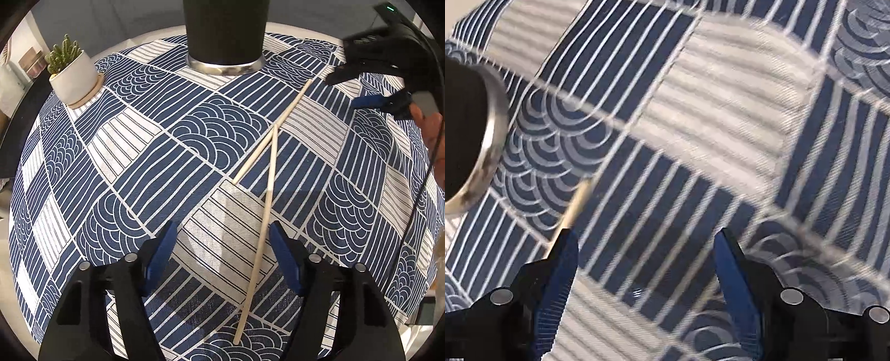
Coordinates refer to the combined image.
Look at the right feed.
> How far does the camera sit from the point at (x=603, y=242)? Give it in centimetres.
15.0
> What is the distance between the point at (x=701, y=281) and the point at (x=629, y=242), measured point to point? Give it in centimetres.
3.9
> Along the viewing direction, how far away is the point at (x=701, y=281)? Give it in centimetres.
13.4
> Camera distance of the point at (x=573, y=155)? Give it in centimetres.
16.1
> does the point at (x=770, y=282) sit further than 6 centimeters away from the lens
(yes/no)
Yes.
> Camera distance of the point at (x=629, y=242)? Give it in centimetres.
14.6
